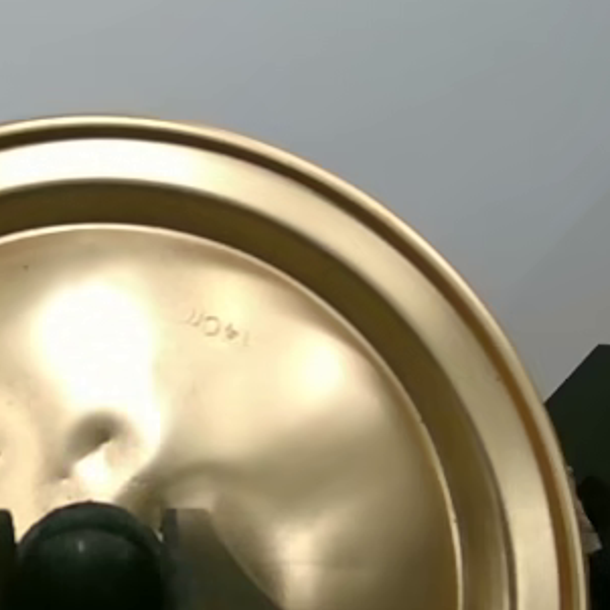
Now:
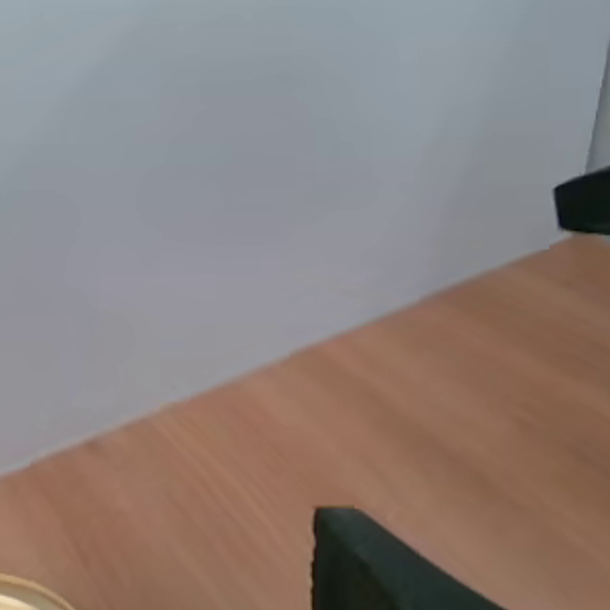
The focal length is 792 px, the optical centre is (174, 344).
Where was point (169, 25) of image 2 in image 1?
[584, 252]
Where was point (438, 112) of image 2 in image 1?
out of view
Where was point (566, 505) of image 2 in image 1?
out of view
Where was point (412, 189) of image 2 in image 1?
out of view
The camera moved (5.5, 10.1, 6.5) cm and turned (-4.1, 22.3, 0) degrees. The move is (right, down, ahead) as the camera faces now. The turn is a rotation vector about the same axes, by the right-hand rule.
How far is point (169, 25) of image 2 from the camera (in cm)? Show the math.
In image 1: (584, 252)
Lens distortion: small
With the camera's turn undone = (584, 252) rotated by (4.1, -22.3, 0) degrees = (246, 207)
Disparity in y = 207 − 25 = 182 px
Pixels from centre = 207 − 344 = -137 px
Depth = (focal length × move down − pixels from centre × move ahead) ÷ disparity = (792 × 10.1 − (-137) × 6.5) ÷ 182 = (7999.2 − (-890.5)) ÷ 182 = 8889.7 ÷ 182 = 48.8 cm
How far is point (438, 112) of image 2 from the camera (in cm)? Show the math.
In image 1: out of view, so can't triangulate
Depth by eye ≈ 62.1 cm
